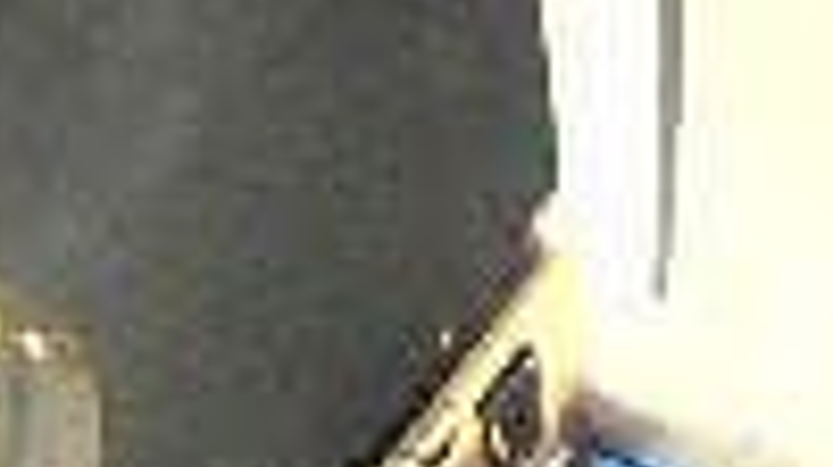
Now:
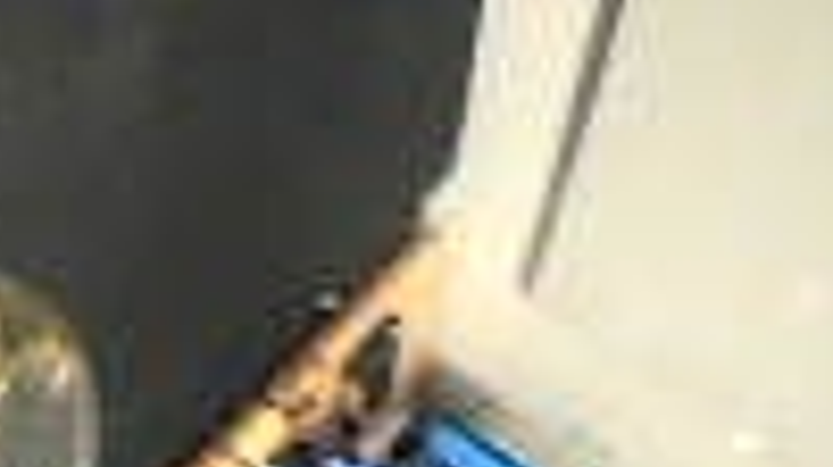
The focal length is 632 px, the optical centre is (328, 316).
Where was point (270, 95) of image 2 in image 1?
[329, 136]
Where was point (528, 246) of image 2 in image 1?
[654, 255]
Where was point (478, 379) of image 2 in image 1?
[635, 409]
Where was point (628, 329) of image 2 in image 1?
[775, 321]
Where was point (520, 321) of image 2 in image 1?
[661, 333]
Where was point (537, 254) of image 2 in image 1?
[663, 262]
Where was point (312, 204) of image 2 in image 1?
[402, 240]
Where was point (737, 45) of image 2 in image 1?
out of view
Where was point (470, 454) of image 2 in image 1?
out of view
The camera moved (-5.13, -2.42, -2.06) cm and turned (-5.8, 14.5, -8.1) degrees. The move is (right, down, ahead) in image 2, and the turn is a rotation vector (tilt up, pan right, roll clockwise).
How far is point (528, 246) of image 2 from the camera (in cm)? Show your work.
Same point in image 1: (654, 255)
Lens distortion: too large to triangulate
Depth by eye ≈ 91.3 cm
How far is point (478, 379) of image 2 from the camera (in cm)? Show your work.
Same point in image 1: (635, 409)
Lens distortion: too large to triangulate
Depth by eye ≈ 123.7 cm
